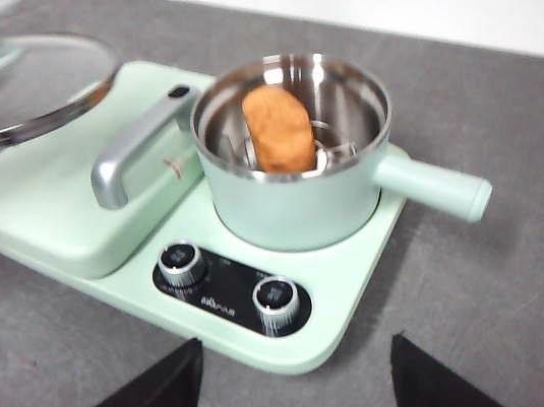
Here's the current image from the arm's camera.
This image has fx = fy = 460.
If I wanted my jaws lined up with the potatoes @ [279, 127], how far would I slide sideways? No need to be exact.
12 mm left

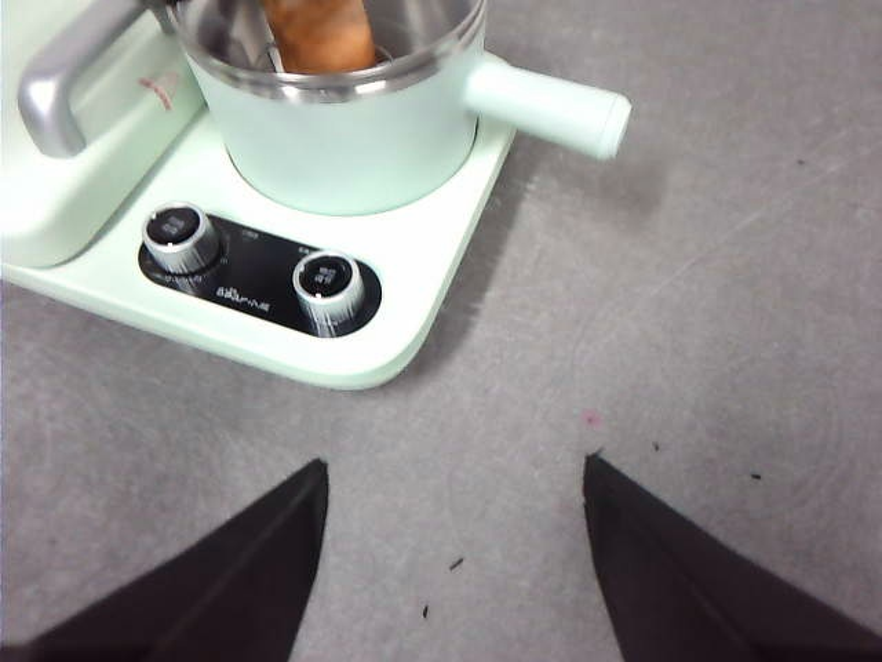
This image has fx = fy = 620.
If I wanted my jaws lined up with the wrinkled orange-brown potato @ [320, 31], how far would I slide sideways? No need to be exact.
65 mm left

